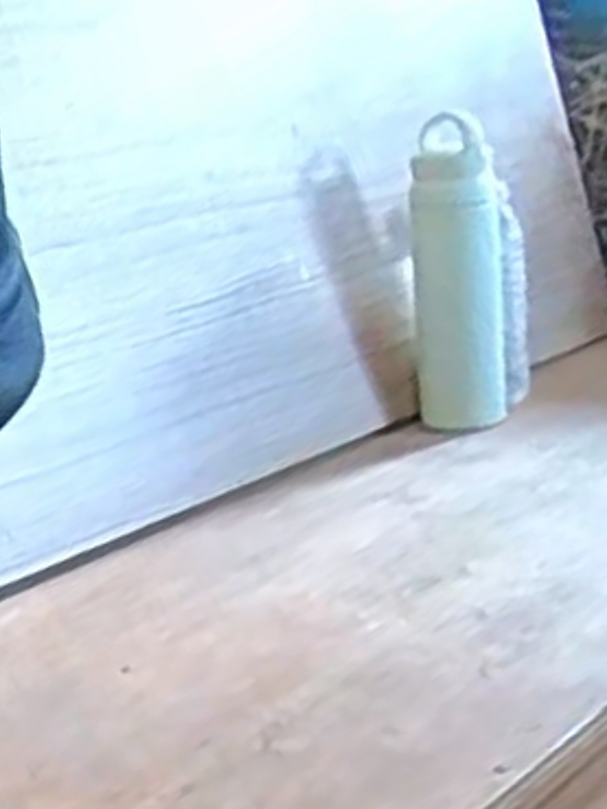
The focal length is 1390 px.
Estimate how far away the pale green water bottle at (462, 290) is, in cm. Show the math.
Endpoints: (460, 112), (472, 432)
Physical size ≈ 25.8 cm
Size in the image = √((472 - 460)² + (432 - 112)²) = 320 px
Depth = focal length × physical size / size in the image = 1390 × 25.8 / 320 = 112.1 cm
